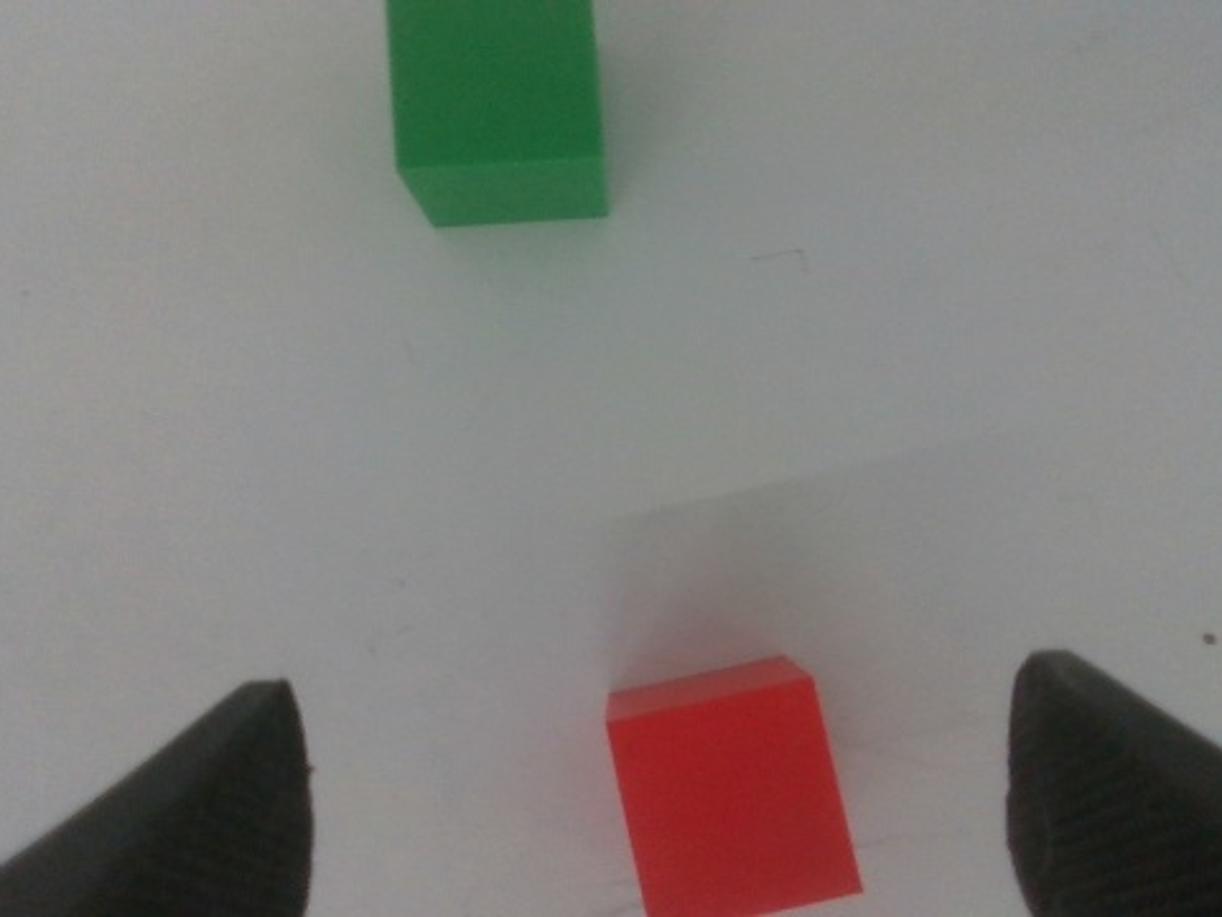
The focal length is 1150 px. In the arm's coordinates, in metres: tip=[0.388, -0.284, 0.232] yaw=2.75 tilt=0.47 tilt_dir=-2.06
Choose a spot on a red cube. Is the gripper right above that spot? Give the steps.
Red cube: pixel (731, 783)
Where the gripper would land: (625, 646)
Offset right in the image ≈ 0.021 m
Offset up in the image ≈ -0.025 m
Image right, in the arm's axes = (cos(yaw), sin(yaw)) = (cos(2.75), sin(2.75)) = (-0.924, 0.382)
Image up, in the arm's axes = (-sin(yaw), cos(yaw)) = (-0.382, -0.924)
Move = offset right * image right + offset up * image up = 0.021 * (-0.924, 0.382) + (-0.025) * (-0.382, -0.924) = (-0.010, 0.031) m
Goal = tip + move = (0.388, -0.284) + (-0.010, 0.031) = (0.378, -0.253) m
Distance to move = sqrt((-0.010)^2 + 0.031^2) = 0.033 m
Lined up (within 0.02 m)? 0.033 >= 0.02, so no
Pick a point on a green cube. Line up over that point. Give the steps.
Green cube: pixel (490, 108)
Where the gripper would land: (625, 646)
Offset right in the image ≈ -0.028 m
Offset up in the image ≈ 0.122 m
Image right, in the arm's axes = (cos(yaw), sin(yaw)) = (cos(2.75), sin(2.75)) = (-0.924, 0.382)
Image up, in the arm's axes = (-sin(yaw), cos(yaw)) = (-0.382, -0.924)
Move = offset right * image right + offset up * image up = -0.028 * (-0.924, 0.382) + 0.122 * (-0.382, -0.924) = (-0.021, -0.123) m
Goal = tip + move = (0.388, -0.284) + (-0.021, -0.123) = (0.367, -0.407) m
Distance to move = sqrt((-0.021)^2 + (-0.123)^2) = 0.125 m
Lined up to begin with (within 0.02 m)? 0.125 >= 0.02, so no
